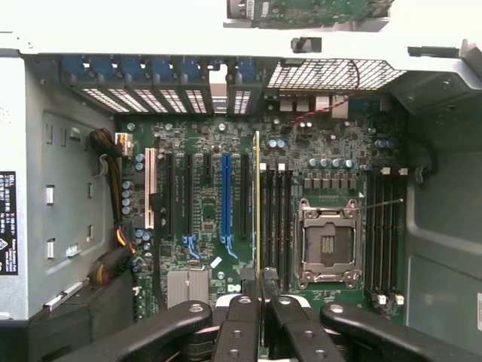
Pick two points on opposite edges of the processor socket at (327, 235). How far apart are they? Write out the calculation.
Physical size ≈ 8.3 cm
Edge pixels: (327, 207), (327, 281)
Size in pixels = 281 - 207 = 74 px
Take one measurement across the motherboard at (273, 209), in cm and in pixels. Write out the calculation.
Physical size ≈ 31.8 cm
Edge pixels: (122, 209), (404, 209)
Size in pixels = 404 - 122 = 282 px
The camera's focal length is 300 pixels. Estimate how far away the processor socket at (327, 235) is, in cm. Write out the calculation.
Depth = focal length * physical size / size in pixels = 300 * 8.3 / 74 = 33.6 cm
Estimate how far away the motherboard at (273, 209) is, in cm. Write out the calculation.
Depth = focal length * physical size / size in pixels = 300 * 31.8 / 282 = 33.8 cm
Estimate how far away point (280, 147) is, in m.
0.332
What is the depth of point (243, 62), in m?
0.207
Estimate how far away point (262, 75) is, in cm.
22.3
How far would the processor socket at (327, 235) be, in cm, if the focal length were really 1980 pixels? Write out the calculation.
Depth = focal length * physical size / size in pixels = 1980 * 8.3 / 74 = 222.1 cm
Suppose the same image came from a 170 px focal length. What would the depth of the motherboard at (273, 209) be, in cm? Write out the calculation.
Depth = focal length * physical size / size in pixels = 170 * 31.8 / 282 = 19.2 cm
